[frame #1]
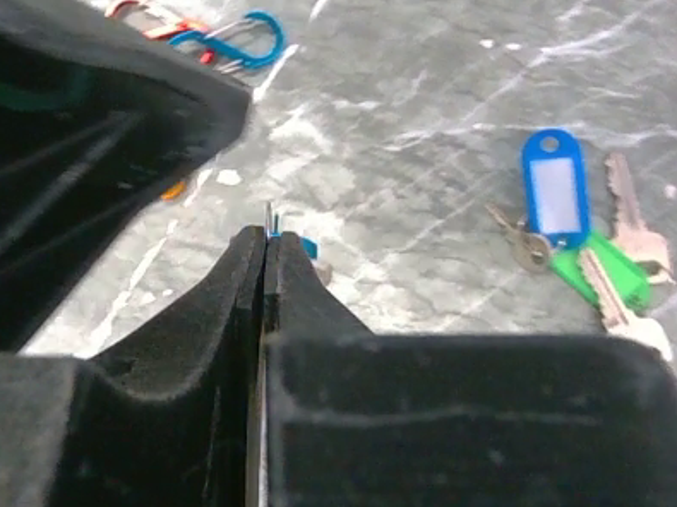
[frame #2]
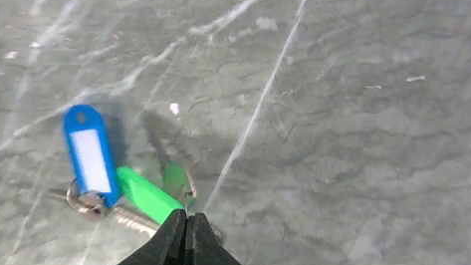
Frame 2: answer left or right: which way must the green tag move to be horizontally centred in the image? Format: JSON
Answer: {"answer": "right"}
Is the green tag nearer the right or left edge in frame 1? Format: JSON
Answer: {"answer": "right"}
